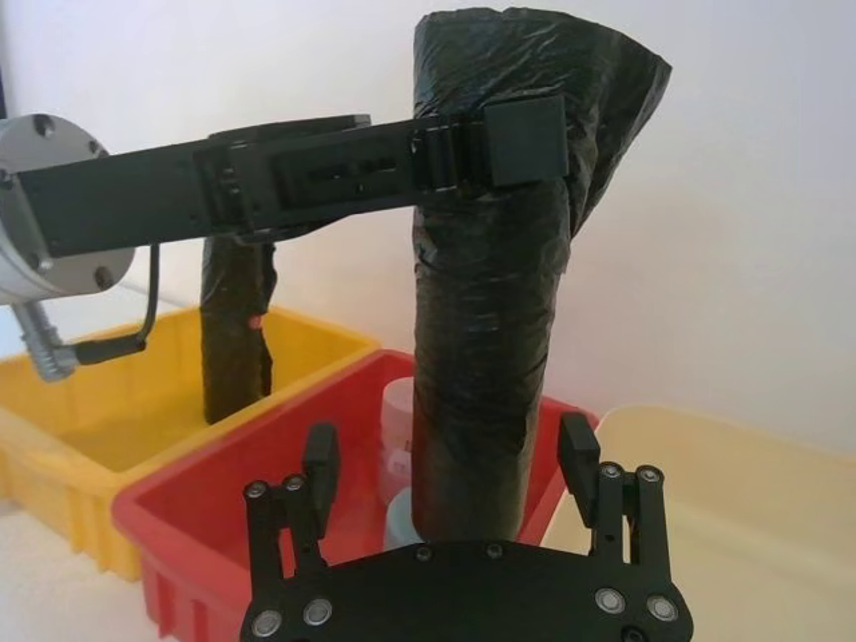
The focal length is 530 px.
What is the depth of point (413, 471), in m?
0.176
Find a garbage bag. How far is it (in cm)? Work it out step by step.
Location: (238, 274)
Opposite edges: (202, 329), (261, 332)
Apparent size = √((261 − 202)² + (332 − 329)²) = 59 px
Real size ≈ 4.2 cm
Depth = focal length × real size / apparent size = 530 × 4.2 / 59 = 37.7 cm
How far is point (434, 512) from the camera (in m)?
0.170
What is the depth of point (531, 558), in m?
0.110
